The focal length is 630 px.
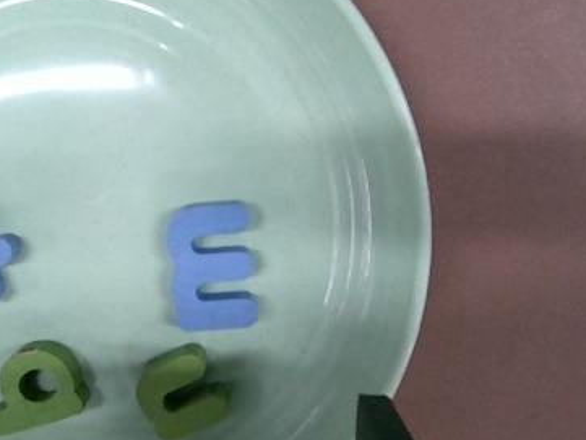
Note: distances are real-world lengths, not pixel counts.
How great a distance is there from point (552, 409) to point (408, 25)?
0.12 metres

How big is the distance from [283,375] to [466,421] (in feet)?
0.20

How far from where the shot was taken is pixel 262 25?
0.17m

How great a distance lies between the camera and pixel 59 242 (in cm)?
18.3

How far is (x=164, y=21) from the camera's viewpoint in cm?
17.2

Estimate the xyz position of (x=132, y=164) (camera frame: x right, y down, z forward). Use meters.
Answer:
(-0.047, -0.016, 0.180)

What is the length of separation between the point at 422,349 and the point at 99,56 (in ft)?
0.43

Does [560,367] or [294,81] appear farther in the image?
[560,367]

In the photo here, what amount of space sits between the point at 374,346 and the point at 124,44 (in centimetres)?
10.9

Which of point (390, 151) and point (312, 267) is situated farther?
point (312, 267)

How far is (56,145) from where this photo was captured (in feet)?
0.58

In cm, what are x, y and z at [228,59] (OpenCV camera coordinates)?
(-1.8, -4.5, 17.4)

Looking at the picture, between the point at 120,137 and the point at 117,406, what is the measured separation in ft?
0.28

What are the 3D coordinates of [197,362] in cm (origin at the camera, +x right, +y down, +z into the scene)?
(-2.8, 4.2, 18.5)

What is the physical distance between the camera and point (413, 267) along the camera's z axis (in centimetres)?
16.5

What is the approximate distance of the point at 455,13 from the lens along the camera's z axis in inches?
7.16

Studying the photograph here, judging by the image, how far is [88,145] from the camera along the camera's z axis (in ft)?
0.58

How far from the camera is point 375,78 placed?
15.6 centimetres

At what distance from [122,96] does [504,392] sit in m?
0.14

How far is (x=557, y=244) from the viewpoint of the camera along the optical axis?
0.642 ft
